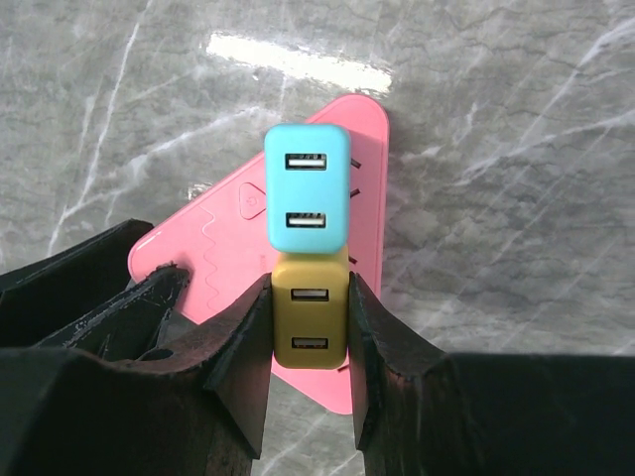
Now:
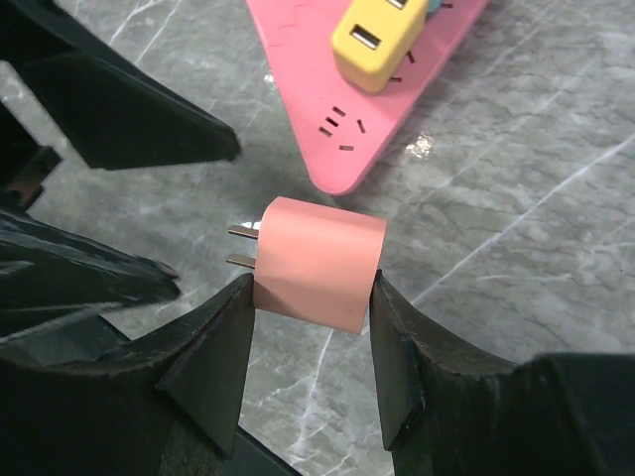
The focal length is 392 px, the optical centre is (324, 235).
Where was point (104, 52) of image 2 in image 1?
moved
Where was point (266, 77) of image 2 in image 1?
hidden
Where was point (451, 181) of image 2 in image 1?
hidden
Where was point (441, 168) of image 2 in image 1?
hidden
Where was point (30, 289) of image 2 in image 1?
moved
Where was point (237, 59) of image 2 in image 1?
hidden
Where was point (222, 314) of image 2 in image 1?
on the gripper
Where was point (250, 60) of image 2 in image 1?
hidden
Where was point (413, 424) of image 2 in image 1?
on the gripper
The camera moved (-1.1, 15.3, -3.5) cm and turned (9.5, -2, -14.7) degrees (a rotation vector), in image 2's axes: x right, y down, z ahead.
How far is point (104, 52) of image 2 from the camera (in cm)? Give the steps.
Same point in image 1: it moved, so can't triangulate
Estimated depth ≈ 14.3 cm
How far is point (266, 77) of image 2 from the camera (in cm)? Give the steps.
Same point in image 1: hidden, so can't triangulate
Estimated depth ≈ 25.4 cm
